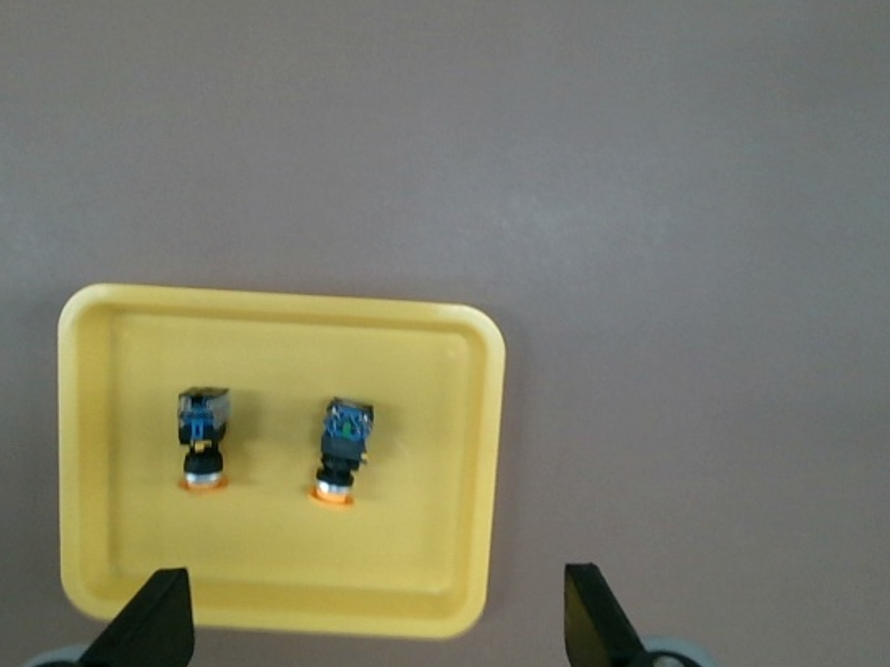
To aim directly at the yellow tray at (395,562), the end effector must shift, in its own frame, down.
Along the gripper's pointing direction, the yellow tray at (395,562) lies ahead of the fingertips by 34.1 centimeters.
